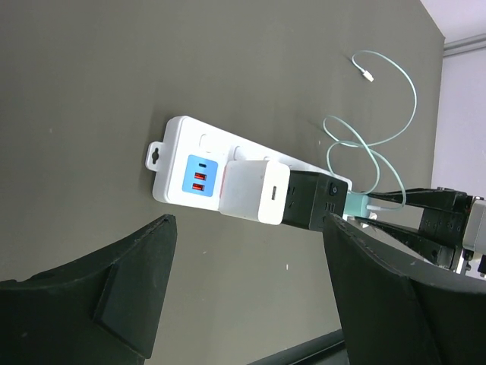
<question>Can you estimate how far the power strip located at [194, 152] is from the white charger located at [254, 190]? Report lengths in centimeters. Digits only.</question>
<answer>6.4</answer>
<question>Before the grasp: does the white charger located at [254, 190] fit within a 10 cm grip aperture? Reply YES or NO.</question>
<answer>YES</answer>
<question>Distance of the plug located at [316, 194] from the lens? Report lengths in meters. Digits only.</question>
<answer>0.294</answer>
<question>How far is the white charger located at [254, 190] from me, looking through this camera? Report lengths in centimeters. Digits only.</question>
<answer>25.6</answer>
